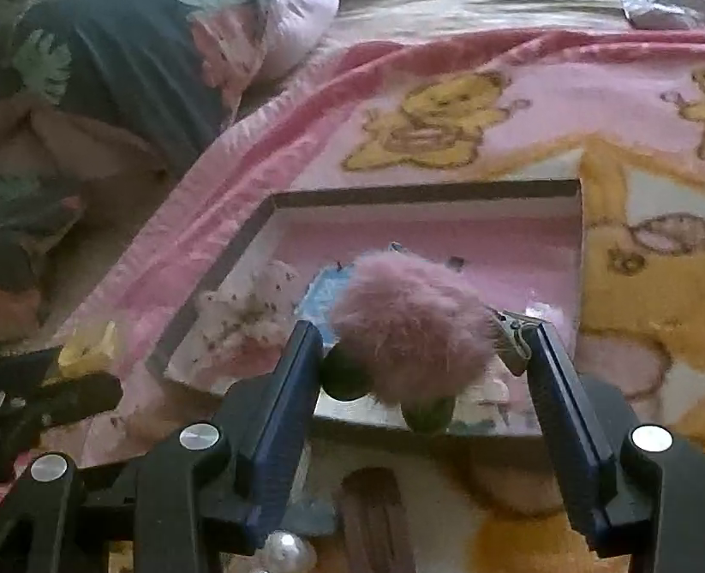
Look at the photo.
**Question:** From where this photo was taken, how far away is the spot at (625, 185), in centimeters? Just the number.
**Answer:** 40.8

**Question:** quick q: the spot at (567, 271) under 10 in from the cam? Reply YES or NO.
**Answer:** NO.

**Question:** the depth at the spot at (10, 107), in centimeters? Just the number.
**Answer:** 59.1

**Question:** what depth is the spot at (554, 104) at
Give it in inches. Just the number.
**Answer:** 21.1

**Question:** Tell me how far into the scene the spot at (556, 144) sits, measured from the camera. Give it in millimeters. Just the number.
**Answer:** 482

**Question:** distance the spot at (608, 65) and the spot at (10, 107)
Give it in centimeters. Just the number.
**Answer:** 80.6

